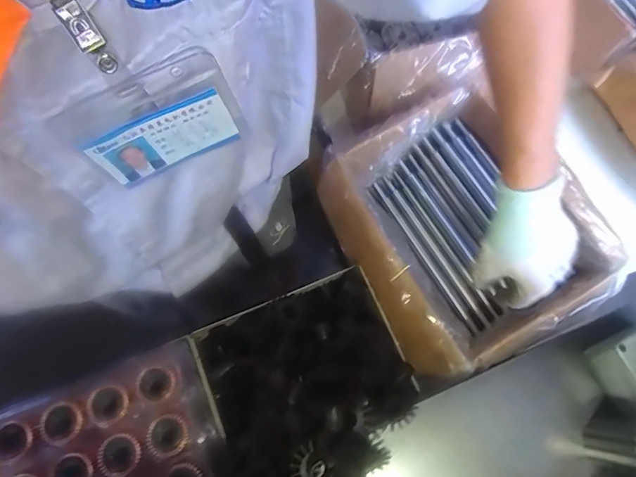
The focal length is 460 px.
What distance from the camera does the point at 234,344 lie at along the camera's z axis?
0.503 metres

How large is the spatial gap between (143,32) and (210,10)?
3.7 centimetres

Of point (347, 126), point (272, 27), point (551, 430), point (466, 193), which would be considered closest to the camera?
point (272, 27)

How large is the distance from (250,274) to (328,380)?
1.568 ft

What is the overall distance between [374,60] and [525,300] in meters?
0.313

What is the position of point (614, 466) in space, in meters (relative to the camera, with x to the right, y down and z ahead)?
(0.286, 0.220, 0.440)

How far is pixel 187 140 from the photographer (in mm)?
301

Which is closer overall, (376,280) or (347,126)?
(376,280)

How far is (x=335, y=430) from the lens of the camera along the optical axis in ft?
1.354

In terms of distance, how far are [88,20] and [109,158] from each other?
3.80 inches

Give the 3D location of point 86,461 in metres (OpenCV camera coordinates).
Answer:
(-0.212, 0.205, 0.417)

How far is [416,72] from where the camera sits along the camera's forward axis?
0.555 metres

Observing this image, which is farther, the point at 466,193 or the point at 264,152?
the point at 466,193

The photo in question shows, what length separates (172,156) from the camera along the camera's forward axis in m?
0.311

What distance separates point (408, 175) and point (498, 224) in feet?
0.771

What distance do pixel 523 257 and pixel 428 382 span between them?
0.176 metres

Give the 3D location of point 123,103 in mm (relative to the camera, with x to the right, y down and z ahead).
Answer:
(-110, -77, 259)

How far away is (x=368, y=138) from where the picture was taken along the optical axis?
0.547 metres

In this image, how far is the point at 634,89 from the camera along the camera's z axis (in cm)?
61.4

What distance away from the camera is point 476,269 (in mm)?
459

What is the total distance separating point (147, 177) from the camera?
0.317m

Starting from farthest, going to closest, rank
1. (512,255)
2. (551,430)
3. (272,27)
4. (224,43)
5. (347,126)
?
(347,126) > (551,430) > (512,255) > (272,27) > (224,43)

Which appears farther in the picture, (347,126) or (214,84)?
(347,126)
